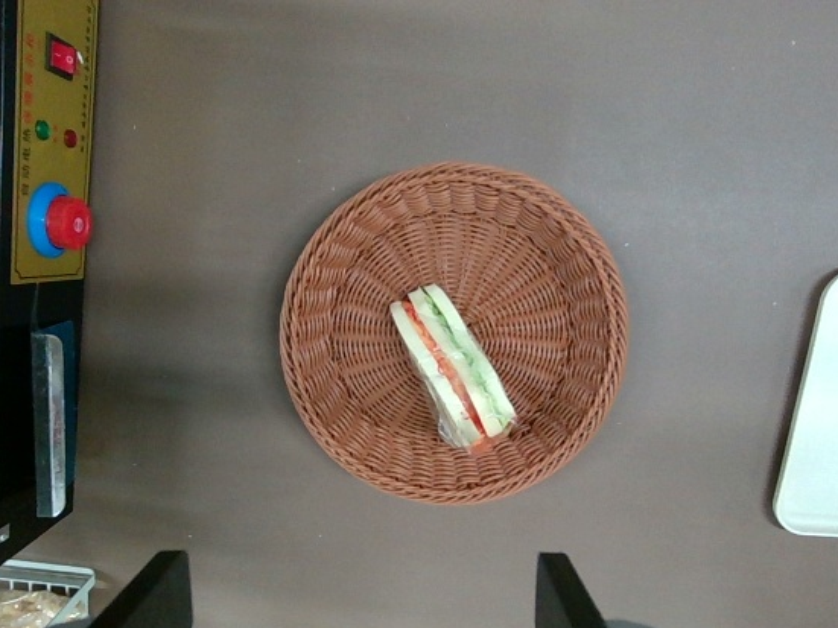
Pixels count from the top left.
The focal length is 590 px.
To aim at the sandwich, where should the TCP go, across and up or down?
48 millimetres right, then 6 millimetres up.
Where is the round reddish-brown basket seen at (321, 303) left-right relative to the gripper fingers, and how far?
66 millimetres left.
Side of the red button with respect to the end effector: left or right?
Left.
Report the distance the round reddish-brown basket lies ahead of the fingertips along the gripper's heading.
379 millimetres.
how far is the sandwich in front of gripper along the direction its pointing
315 millimetres.
What's the camera's distance to the red button?
450 millimetres.
The round reddish-brown basket: does the gripper go up or down in its camera picture to point straight at it?
Up.
